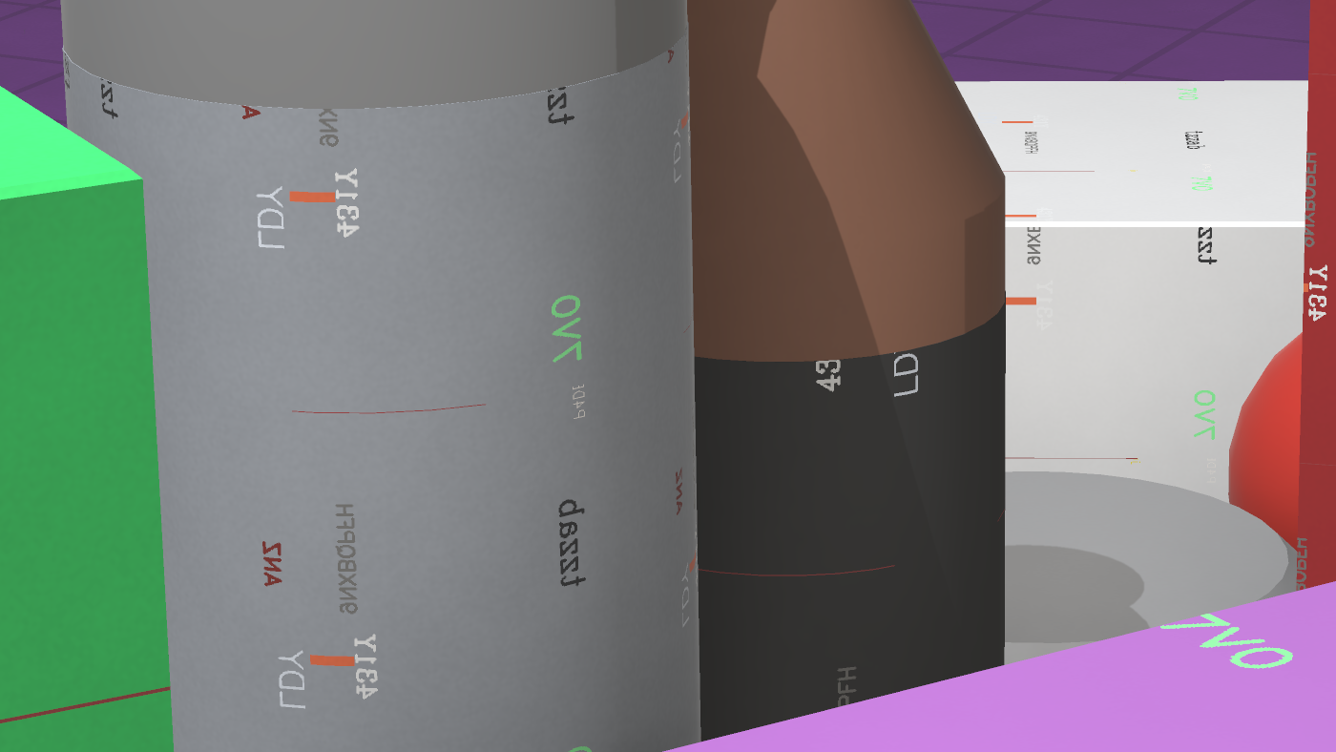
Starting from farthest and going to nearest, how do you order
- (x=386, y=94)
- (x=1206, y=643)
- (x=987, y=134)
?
(x=987, y=134), (x=1206, y=643), (x=386, y=94)

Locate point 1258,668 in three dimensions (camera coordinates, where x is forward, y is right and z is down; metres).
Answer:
(0.601, 0.074, 0.037)

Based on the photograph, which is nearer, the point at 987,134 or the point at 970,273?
the point at 970,273

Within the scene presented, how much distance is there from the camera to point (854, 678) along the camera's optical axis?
63.9cm

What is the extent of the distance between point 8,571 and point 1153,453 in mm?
447

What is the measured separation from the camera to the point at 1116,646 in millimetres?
609

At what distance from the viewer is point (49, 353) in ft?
1.33

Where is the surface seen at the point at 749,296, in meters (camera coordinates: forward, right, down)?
(0.622, 0.011, -0.010)

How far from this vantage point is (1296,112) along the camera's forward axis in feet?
2.92

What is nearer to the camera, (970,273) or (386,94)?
(386,94)

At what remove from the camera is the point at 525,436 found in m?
0.56

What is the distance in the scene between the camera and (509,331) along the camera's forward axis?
0.56 meters

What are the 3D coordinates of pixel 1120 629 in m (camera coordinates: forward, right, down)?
(0.703, 0.067, 0.037)

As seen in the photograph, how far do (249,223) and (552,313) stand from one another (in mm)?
37

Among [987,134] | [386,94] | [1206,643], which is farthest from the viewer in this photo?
[987,134]

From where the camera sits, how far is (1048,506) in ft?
2.48

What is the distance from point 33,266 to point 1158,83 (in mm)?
531

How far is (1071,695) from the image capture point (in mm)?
593

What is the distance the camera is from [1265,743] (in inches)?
22.73

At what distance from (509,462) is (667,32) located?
55 millimetres

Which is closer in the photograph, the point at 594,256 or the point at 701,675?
the point at 594,256

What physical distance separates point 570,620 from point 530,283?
0.04 meters

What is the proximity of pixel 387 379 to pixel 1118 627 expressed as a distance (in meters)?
0.18
